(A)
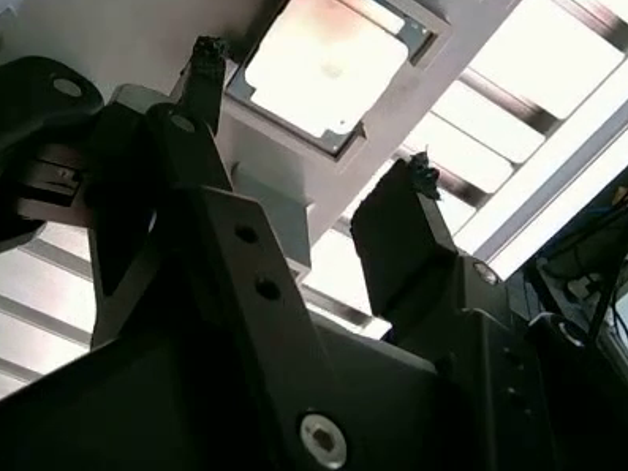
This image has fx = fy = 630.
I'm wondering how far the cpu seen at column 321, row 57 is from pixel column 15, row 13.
10.5 centimetres
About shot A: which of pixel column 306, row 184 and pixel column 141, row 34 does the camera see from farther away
pixel column 306, row 184
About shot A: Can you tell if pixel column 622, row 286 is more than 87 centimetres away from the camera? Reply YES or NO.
YES
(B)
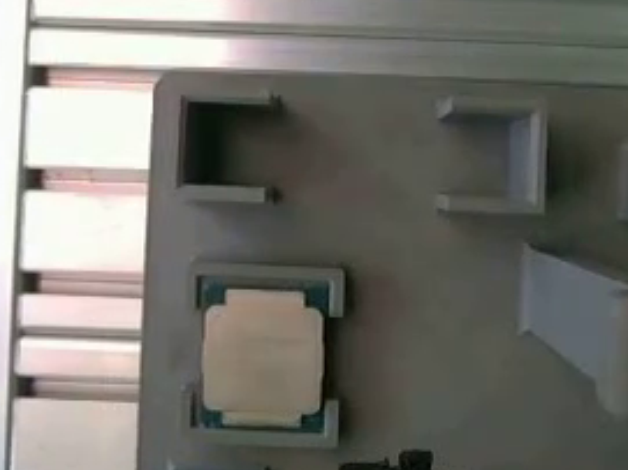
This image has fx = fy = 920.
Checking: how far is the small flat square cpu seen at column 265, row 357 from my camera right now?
33.6 centimetres
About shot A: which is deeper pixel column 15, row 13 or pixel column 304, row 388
pixel column 15, row 13
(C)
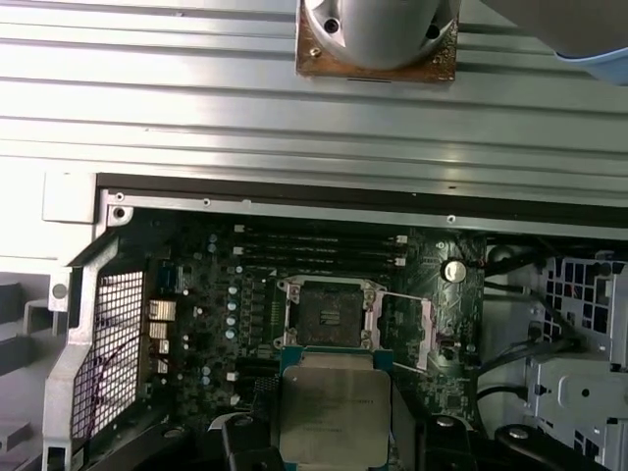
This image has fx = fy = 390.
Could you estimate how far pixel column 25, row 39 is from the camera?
39.6 centimetres
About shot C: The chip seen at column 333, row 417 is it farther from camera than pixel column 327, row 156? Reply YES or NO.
NO
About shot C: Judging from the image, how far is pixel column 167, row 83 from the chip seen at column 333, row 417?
36.8 centimetres
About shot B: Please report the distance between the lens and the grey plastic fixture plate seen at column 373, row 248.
34.8 centimetres
